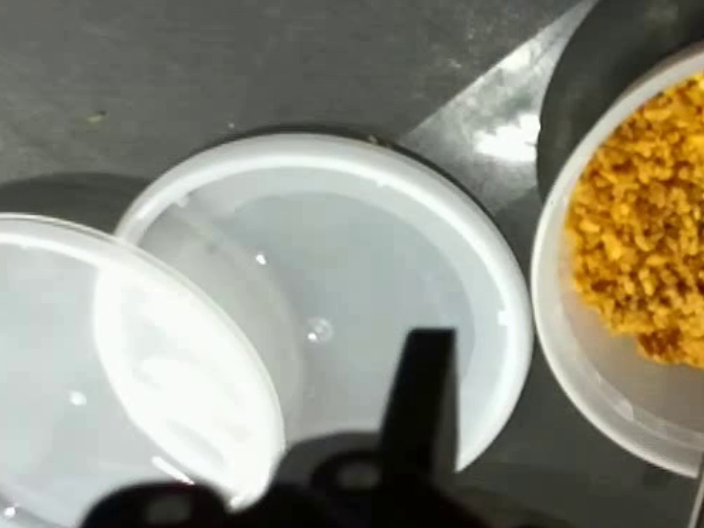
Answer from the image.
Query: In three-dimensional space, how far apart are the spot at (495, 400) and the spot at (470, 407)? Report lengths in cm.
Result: 0.9 cm.
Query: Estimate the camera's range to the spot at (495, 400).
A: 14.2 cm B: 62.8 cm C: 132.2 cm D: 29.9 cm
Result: D
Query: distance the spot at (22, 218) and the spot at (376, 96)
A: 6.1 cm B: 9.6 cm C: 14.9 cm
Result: B
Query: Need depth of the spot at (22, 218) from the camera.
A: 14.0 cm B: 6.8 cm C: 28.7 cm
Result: C
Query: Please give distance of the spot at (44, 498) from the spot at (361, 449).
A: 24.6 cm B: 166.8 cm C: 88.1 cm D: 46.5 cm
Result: A
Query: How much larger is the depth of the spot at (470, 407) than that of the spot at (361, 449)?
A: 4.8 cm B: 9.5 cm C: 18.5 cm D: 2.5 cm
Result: C
